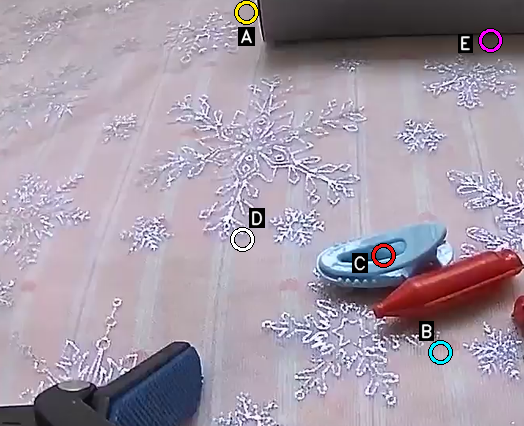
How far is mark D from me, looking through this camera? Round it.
I'd say 0.19 metres.
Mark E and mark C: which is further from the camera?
Mark E is further.
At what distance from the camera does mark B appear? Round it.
It's 0.15 metres away.
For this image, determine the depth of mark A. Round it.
Its depth is about 0.30 metres.
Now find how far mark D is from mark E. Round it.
approx 0.15 metres
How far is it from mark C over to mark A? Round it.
Close to 0.18 metres.
